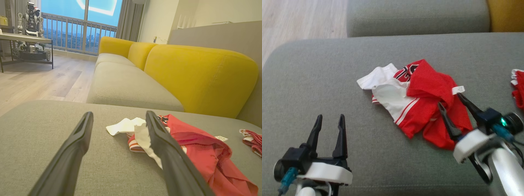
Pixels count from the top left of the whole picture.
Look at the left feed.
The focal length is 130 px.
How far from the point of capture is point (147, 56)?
1.806 meters

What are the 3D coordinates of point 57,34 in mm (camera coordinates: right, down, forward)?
(-1995, -1714, 3462)

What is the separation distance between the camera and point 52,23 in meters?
3.345

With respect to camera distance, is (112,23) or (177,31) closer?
(177,31)

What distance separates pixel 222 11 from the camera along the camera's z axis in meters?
1.439

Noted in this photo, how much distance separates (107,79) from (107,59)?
1119 millimetres

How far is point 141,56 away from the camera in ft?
6.275

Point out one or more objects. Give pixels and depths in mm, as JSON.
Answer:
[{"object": "garment", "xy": [195, 147], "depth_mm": 294}]

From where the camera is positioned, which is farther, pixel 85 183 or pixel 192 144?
pixel 192 144

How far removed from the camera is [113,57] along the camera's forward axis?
7.116 feet

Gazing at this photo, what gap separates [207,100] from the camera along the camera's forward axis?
0.773 metres

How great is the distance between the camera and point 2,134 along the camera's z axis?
0.268 meters

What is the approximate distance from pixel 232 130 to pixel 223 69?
1.151 ft

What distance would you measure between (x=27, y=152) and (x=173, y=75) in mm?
1023

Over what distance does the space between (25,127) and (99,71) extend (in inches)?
35.00

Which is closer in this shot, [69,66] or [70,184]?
[70,184]

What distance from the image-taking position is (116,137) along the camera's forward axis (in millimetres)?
330

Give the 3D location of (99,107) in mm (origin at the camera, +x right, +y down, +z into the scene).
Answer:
(-116, 33, 486)
